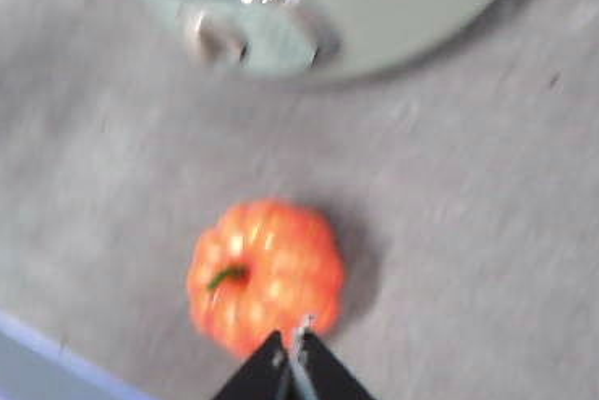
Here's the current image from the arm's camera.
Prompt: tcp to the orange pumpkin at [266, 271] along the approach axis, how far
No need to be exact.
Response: 0.21m

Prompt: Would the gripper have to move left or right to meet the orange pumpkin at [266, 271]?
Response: left

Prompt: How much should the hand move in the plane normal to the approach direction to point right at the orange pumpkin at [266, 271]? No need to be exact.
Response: left: 0.01m, down: 0.09m

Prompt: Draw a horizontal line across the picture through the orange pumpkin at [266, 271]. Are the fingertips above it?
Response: no

